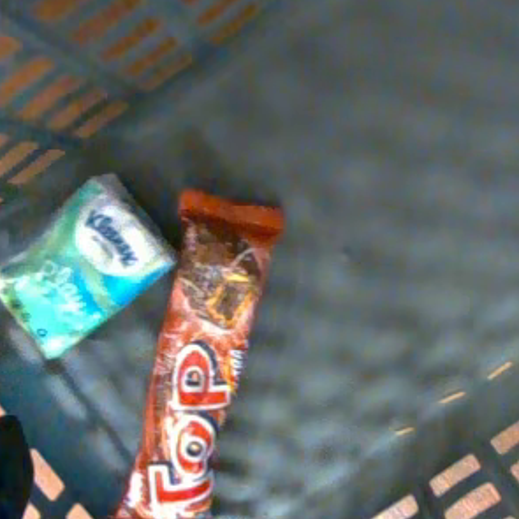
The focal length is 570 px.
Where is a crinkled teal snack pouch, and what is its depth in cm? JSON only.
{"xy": [99, 255], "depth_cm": 25.4}
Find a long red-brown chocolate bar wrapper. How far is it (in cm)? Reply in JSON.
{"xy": [231, 231], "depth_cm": 26.8}
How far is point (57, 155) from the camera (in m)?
0.259
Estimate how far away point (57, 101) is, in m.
0.215
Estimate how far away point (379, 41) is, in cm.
27.1
